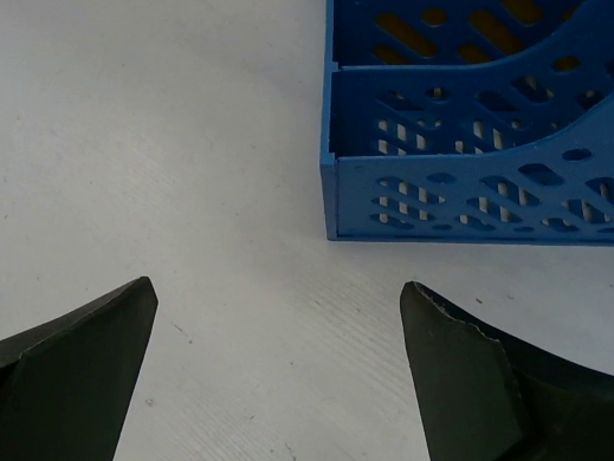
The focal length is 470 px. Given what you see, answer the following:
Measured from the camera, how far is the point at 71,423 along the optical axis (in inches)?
3.71

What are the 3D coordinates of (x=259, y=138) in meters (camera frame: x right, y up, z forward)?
(-0.038, 0.072, 0.368)

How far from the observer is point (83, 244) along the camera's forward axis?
348 millimetres

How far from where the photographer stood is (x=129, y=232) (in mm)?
349

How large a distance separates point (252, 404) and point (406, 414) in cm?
10.1

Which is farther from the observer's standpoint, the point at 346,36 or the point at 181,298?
the point at 181,298

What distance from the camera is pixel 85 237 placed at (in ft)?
1.149

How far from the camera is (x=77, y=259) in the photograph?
1.131 feet

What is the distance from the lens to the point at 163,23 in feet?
1.342

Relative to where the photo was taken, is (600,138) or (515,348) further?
(600,138)

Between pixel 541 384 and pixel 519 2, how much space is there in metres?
0.256

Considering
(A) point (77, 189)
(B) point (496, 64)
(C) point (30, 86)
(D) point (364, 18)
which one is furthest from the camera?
(C) point (30, 86)

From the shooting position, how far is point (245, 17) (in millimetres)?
406

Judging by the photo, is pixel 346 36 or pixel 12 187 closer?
pixel 346 36

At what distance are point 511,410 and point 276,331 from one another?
0.835ft

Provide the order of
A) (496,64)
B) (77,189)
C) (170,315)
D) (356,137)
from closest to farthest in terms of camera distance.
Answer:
(496,64) → (356,137) → (170,315) → (77,189)

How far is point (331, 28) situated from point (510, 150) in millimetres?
109

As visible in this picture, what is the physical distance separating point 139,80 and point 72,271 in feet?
0.554

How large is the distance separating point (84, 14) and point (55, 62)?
5.4 centimetres

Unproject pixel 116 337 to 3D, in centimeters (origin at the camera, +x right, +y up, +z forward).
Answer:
(-4.9, -2.8, 11.8)

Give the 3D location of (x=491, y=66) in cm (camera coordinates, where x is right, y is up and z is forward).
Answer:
(9.0, 8.0, 22.9)

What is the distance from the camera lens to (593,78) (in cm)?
23.4

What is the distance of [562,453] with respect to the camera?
61 mm
